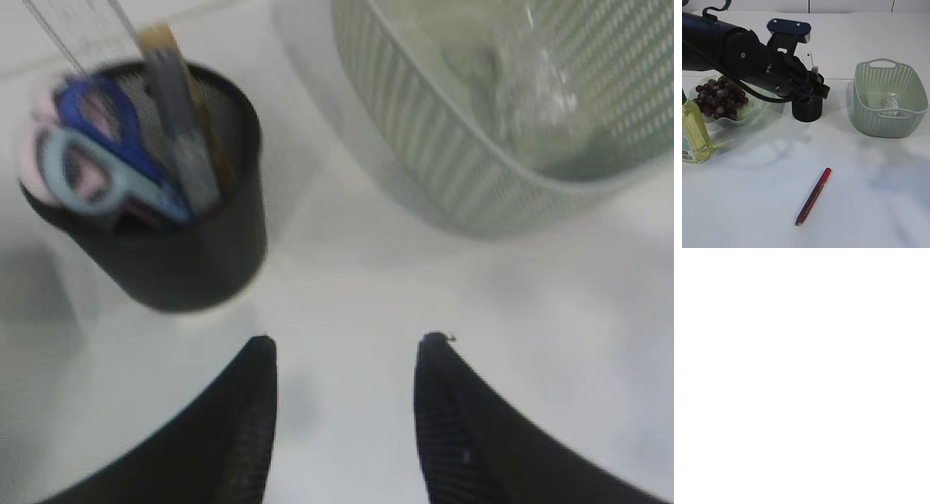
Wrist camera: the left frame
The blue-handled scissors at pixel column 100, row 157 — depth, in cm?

Estimated at 17.9 cm.

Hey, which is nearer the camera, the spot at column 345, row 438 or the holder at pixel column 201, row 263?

The holder at pixel column 201, row 263 is nearer the lens.

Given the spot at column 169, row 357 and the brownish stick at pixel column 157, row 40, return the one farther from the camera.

I'd go with the spot at column 169, row 357.

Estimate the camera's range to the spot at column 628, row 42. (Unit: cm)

Somewhere near 29.4 cm.

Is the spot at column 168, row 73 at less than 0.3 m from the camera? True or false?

true

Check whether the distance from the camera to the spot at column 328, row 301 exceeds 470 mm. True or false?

false

